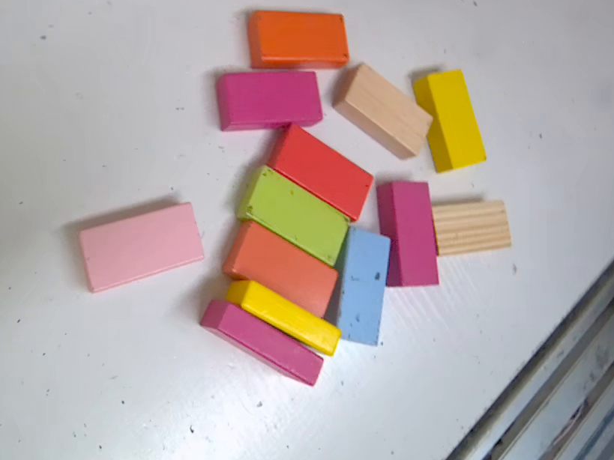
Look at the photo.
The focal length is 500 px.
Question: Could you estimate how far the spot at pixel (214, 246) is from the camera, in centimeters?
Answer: 27.4

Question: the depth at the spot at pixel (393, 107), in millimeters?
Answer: 324

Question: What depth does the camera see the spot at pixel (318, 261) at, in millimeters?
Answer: 286

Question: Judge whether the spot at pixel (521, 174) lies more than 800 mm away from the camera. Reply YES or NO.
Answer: NO

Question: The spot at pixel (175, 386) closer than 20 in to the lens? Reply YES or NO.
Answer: YES

